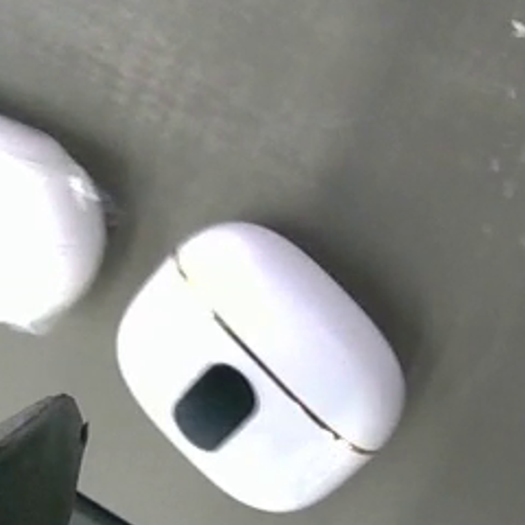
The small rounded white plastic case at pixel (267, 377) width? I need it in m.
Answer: About 0.053 m
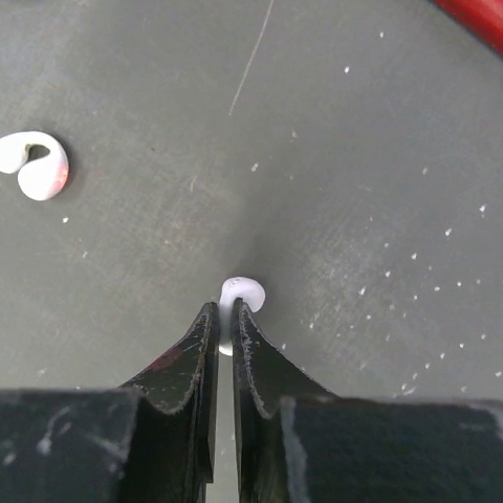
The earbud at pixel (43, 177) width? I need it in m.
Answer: About 0.019 m
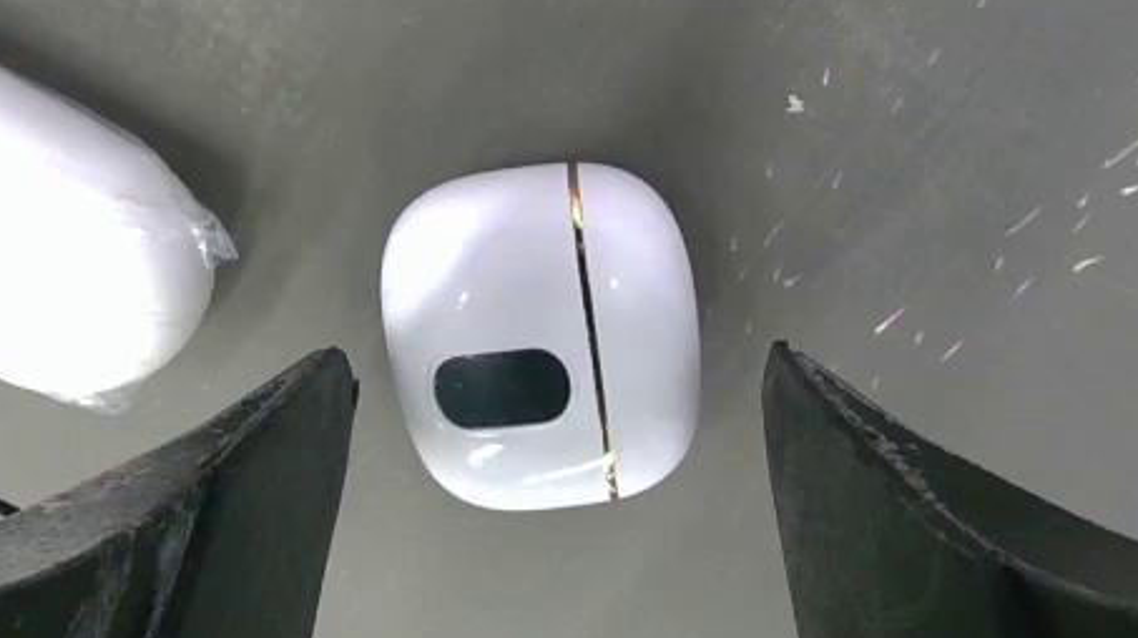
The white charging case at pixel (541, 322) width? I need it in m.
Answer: About 0.043 m
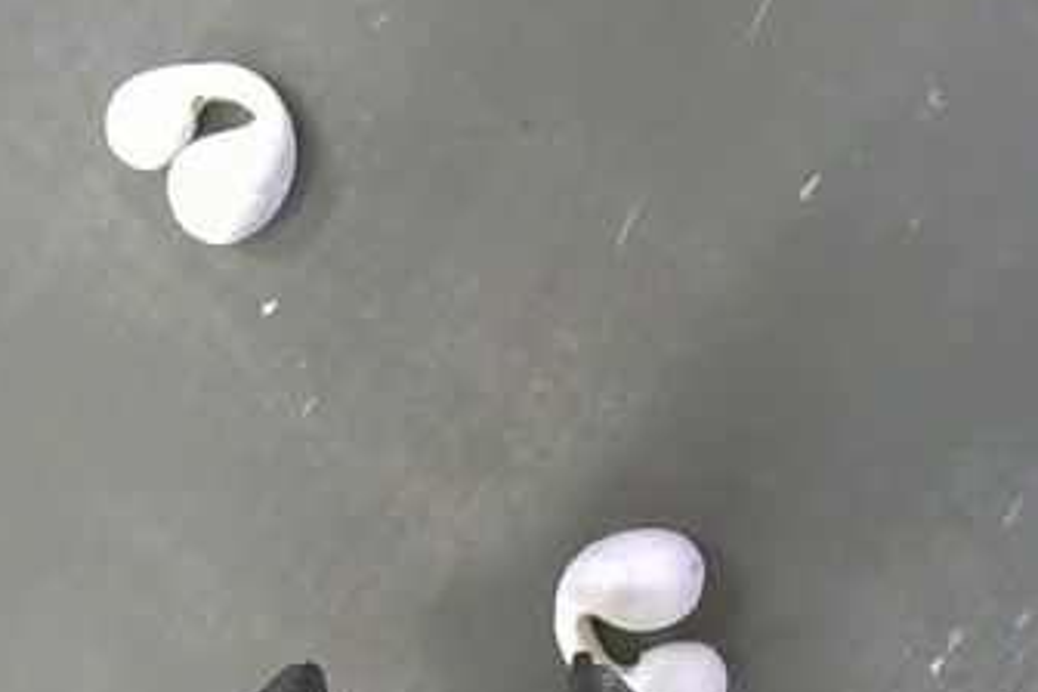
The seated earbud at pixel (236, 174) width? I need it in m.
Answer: About 0.027 m
